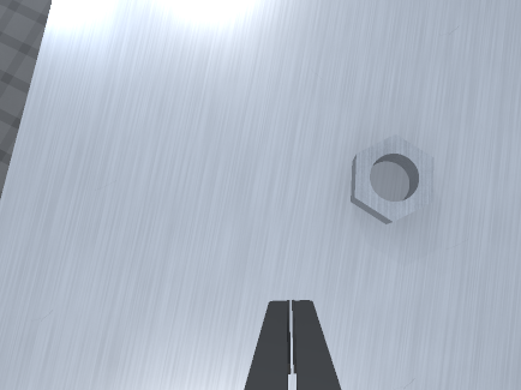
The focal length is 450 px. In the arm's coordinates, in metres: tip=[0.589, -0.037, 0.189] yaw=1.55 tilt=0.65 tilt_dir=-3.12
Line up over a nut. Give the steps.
Nut: at (414, 172)
Going straight down, the gripper lands at: (296, 282)
Error right in the picture ≈ 0.063 m
Error up in the picture ≈ 0.055 m
Picture right, in the arm's axes = (cos(yaw), sin(yaw)) = (cos(1.55), sin(1.55)) = (0.021, 1.000)
Picture up, in the arm's axes = (-sin(yaw), cos(yaw)) = (-1.000, 0.021)
Move = error right * picture right + error up * picture up = 0.063 * (0.021, 1.000) + 0.055 * (-1.000, 0.021) = (-0.054, 0.064) m
Goal = tip + move = (0.589, -0.037) + (-0.054, 0.064) = (0.535, 0.027) m
Distance to move = sqrt((-0.054)^2 + 0.064^2) = 0.084 m
Lined up before the move (within 0.02 m)? 0.084 >= 0.02, so no
